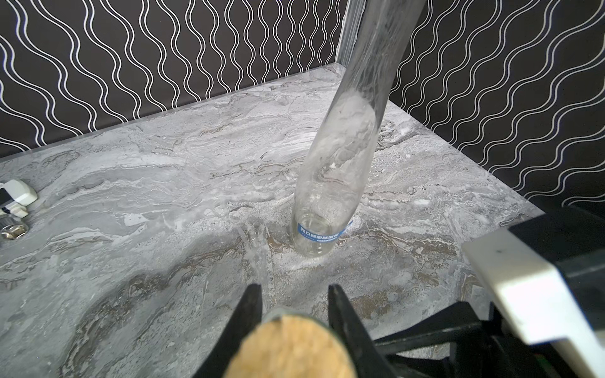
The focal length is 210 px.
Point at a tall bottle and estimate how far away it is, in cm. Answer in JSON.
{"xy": [332, 176], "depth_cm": 19.5}
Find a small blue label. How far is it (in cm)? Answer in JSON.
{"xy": [318, 238], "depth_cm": 26.3}
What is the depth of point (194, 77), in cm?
50.7
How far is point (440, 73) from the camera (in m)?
0.53
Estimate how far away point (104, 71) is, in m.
0.41
